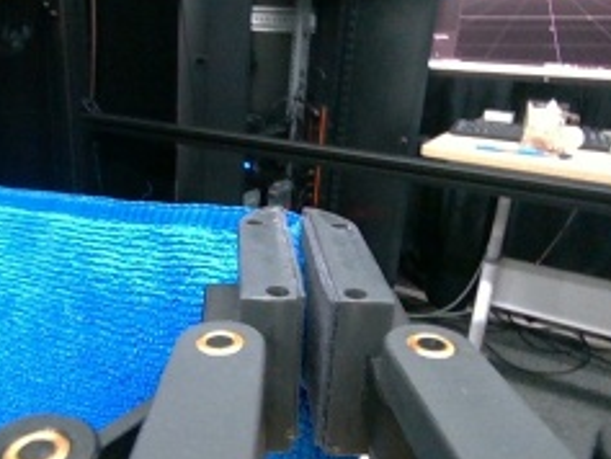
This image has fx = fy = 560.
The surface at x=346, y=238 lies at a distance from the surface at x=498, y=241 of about 1.5 m.
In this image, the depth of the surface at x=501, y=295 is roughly 1.6 m.
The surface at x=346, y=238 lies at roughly 0.1 m from the camera.
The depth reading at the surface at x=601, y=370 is 1.8 m.
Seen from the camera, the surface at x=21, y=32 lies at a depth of 1.3 m.
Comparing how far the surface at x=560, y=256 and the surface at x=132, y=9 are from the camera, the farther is the surface at x=560, y=256.
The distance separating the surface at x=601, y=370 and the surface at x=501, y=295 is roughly 0.5 m.
